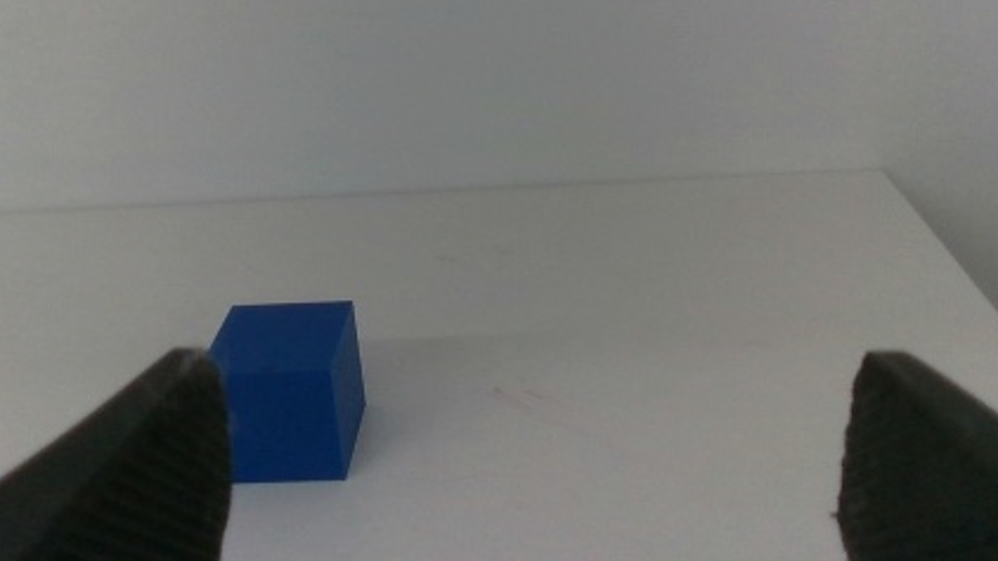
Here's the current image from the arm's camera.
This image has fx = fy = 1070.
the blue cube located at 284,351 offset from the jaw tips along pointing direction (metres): 0.251
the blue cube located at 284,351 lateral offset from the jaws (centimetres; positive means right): -8.0
